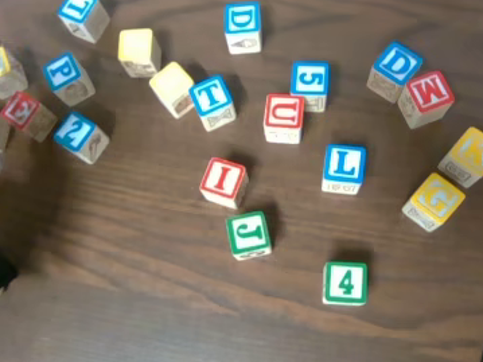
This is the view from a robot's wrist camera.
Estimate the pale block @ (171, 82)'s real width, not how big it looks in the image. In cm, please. 4.0 cm.
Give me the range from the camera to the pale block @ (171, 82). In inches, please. 14.7 in.
